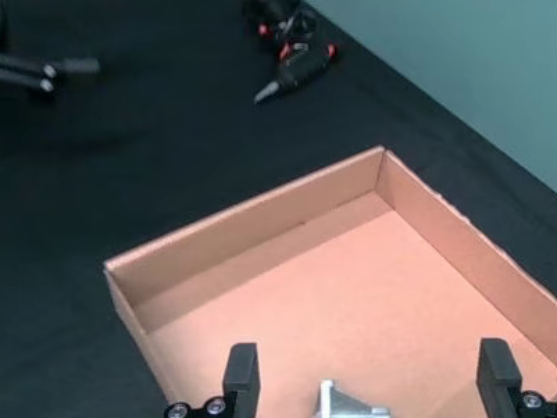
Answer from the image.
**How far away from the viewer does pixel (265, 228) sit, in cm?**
Approx. 36.1 centimetres

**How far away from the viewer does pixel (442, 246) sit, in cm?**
Approx. 36.9 centimetres

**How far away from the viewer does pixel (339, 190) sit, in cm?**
Approx. 38.5 centimetres

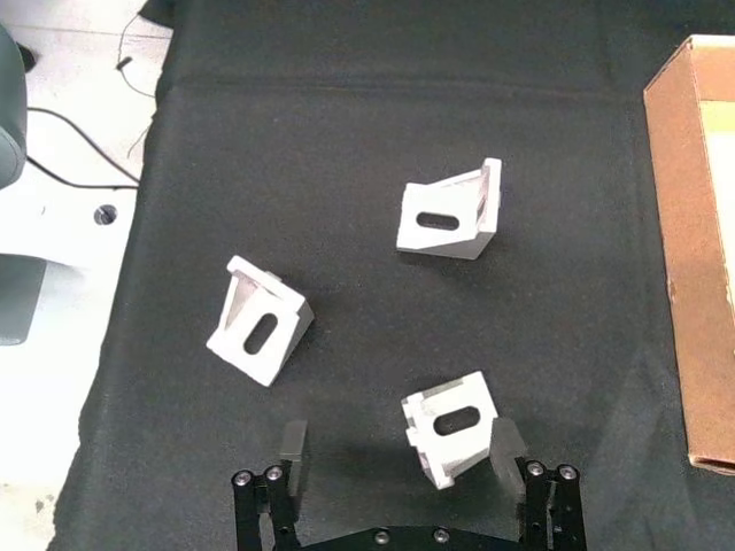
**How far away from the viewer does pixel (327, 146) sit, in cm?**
Approx. 24.7 centimetres

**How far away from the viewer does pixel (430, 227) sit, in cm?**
Approx. 23.2 centimetres

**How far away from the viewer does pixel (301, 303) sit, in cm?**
Approx. 18.2 centimetres

